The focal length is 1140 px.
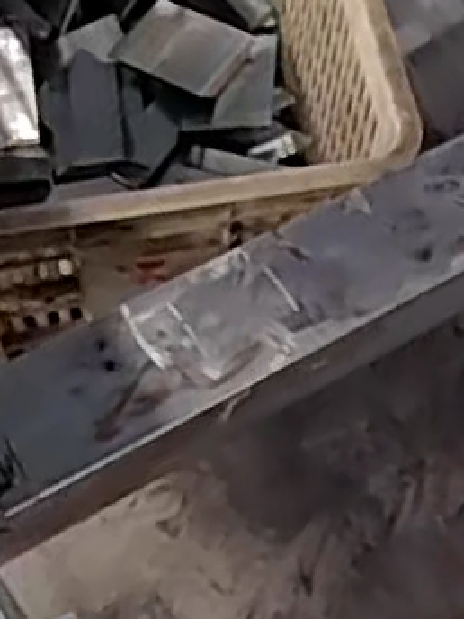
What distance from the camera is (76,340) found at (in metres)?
0.64

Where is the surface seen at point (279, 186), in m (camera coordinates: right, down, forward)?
(0.030, -0.076, 0.704)

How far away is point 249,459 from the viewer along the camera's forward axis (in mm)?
1254

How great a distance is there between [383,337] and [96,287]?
0.720ft

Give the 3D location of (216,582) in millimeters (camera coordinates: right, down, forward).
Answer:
(-16, 293, 1221)

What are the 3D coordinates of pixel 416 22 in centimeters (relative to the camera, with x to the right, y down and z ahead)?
(21.8, -33.8, 134.5)

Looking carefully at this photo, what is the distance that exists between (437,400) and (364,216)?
66.5 cm

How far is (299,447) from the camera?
1.27m

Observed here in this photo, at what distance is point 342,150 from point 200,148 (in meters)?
0.14

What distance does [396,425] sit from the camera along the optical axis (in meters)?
1.30

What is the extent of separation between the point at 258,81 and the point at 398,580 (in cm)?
56.7

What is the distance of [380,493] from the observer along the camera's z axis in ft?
4.15

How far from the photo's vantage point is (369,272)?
2.199 ft

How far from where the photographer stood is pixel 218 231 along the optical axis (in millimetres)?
748

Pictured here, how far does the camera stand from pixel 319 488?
4.148 ft

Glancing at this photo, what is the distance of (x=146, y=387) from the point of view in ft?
2.07
